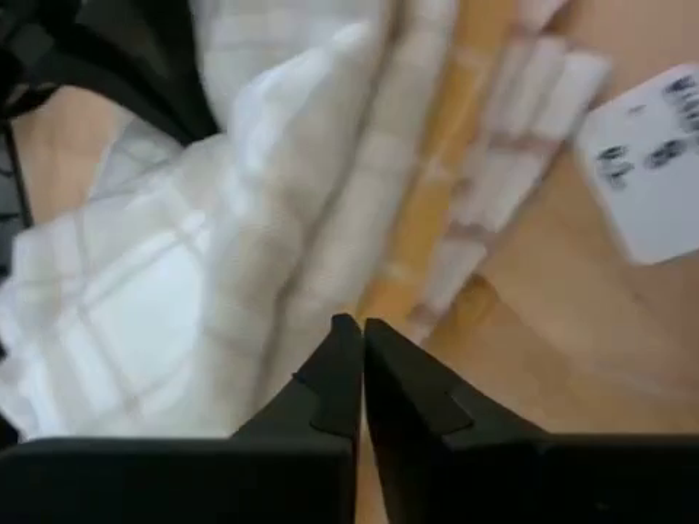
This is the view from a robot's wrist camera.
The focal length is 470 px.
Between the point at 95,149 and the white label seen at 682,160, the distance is 396 mm.
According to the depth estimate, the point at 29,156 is 486 mm from the camera.
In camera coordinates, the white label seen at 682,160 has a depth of 133 mm.
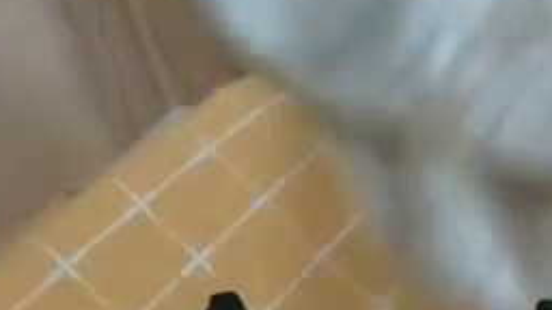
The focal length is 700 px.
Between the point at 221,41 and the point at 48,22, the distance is 83 mm.
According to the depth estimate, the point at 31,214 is 310 mm from the camera.
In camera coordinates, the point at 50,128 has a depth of 330 mm.
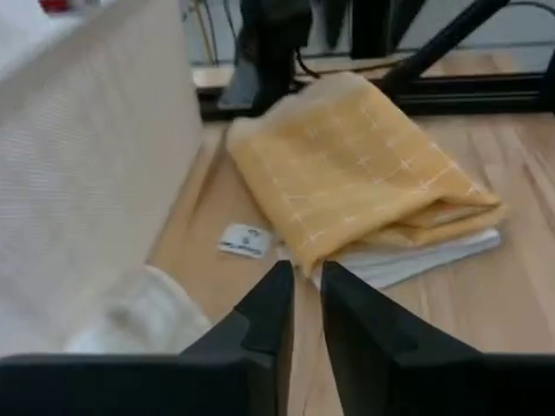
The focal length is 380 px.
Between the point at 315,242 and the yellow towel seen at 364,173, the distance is 111 mm.
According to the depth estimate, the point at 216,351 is 58 mm from the camera.
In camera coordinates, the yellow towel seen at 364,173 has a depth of 399 mm.
